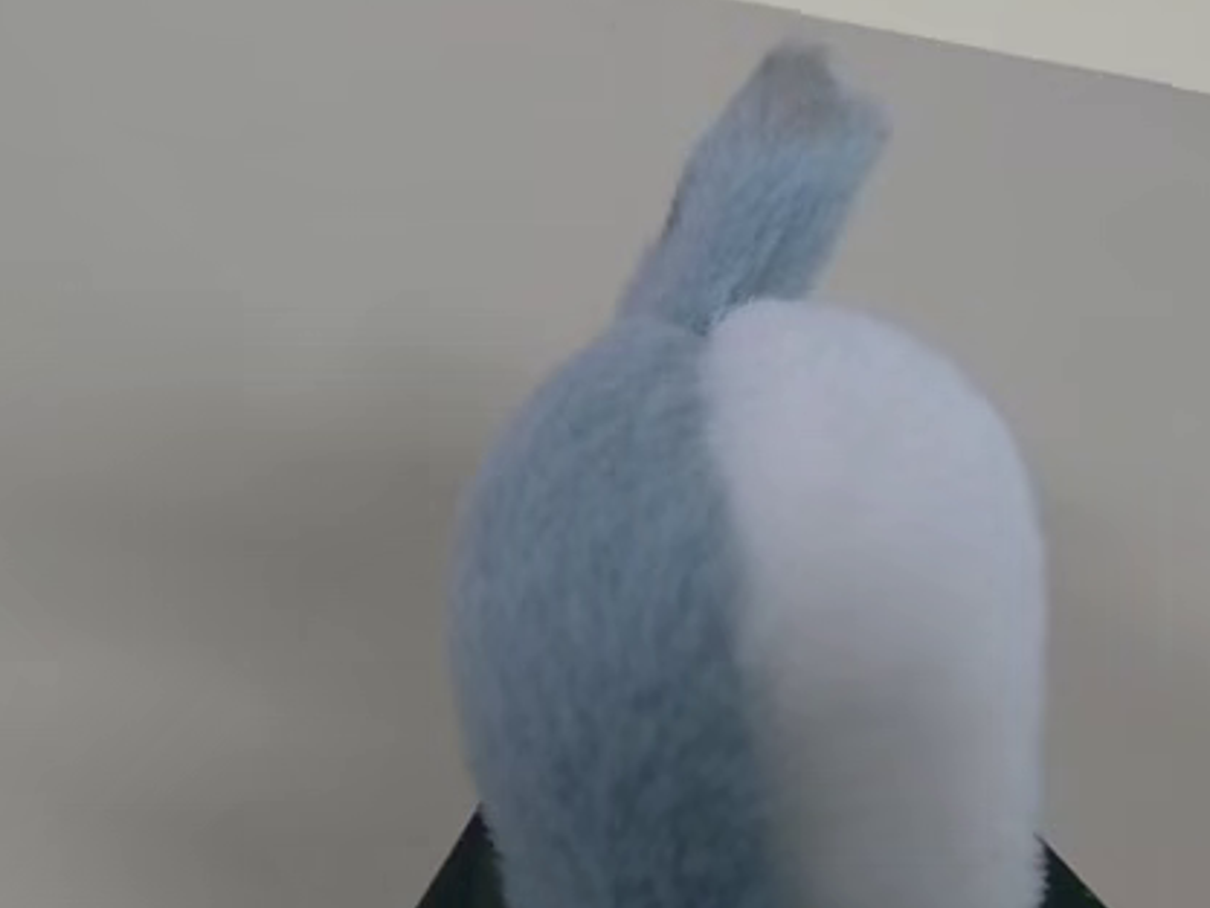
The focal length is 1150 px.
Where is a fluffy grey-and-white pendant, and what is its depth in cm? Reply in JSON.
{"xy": [758, 703], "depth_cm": 5.8}
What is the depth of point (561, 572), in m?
0.06
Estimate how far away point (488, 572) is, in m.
0.07
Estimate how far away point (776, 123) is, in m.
0.08
